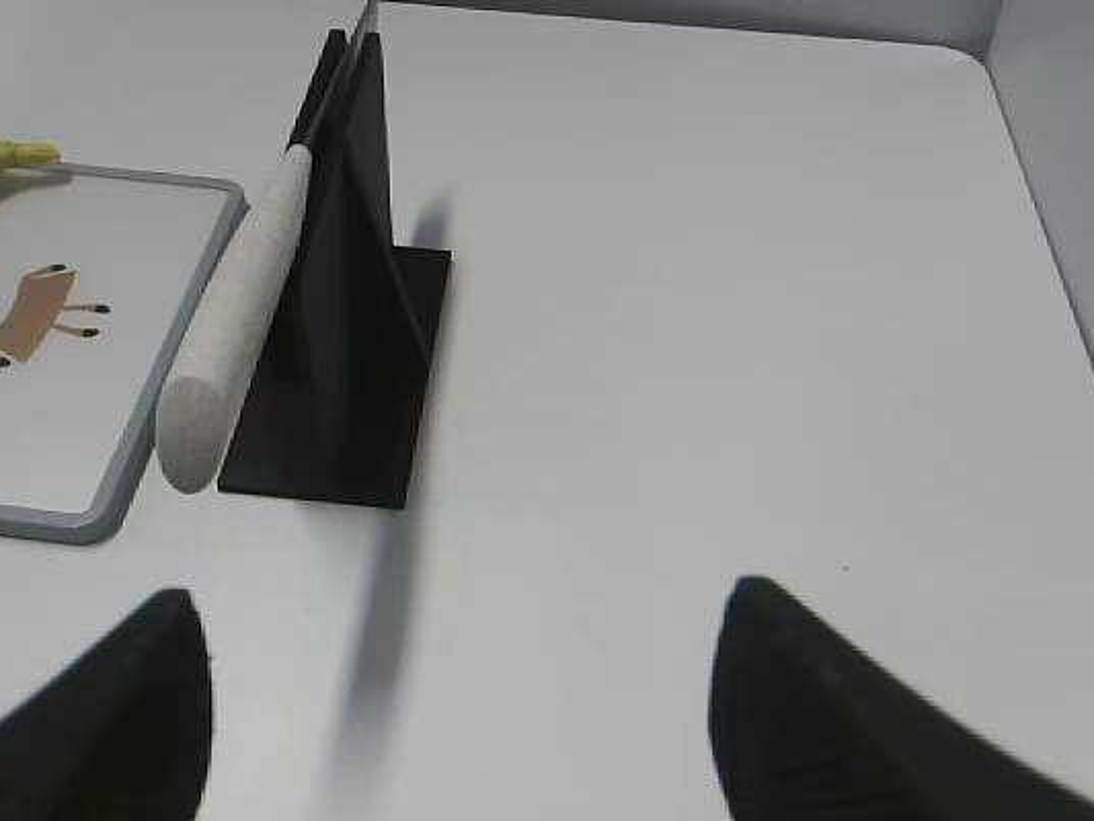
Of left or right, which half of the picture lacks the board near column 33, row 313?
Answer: Right
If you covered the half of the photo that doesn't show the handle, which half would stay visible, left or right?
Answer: Left
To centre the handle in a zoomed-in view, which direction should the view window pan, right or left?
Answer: Left
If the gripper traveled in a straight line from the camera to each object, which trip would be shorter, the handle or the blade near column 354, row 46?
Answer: The handle
